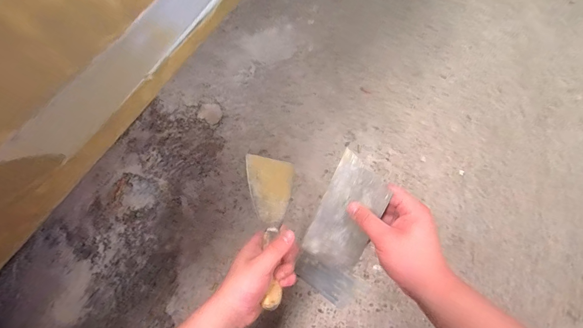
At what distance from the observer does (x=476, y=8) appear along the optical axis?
748 mm

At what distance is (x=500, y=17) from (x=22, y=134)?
0.98 metres

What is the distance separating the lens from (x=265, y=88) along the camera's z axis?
0.70 meters

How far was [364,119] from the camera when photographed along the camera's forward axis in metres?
0.68

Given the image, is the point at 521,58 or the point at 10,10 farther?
the point at 521,58

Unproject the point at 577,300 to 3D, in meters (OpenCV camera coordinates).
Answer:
(0.566, 0.270, 0.575)

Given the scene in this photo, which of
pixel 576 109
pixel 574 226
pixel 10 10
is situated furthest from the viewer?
pixel 576 109

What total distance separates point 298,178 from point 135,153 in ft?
1.26

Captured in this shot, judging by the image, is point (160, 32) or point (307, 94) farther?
point (307, 94)

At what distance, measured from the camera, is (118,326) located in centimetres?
58.5

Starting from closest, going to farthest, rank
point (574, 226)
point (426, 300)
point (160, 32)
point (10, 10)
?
point (10, 10), point (426, 300), point (160, 32), point (574, 226)

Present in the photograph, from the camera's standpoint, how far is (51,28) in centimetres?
25.9

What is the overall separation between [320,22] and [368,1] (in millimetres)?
133

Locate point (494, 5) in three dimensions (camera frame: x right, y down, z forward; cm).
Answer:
(52.3, -40.8, 75.0)

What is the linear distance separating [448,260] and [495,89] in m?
0.41

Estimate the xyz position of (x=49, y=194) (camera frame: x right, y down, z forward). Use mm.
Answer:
(-318, 40, 382)

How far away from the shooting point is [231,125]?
68.3 cm

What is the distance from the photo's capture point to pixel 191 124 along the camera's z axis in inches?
27.04

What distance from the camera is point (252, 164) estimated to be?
40.0 centimetres

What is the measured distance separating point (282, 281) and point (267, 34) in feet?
1.98

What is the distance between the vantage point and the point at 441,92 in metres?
0.69

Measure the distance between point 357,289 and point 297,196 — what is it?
0.22 metres
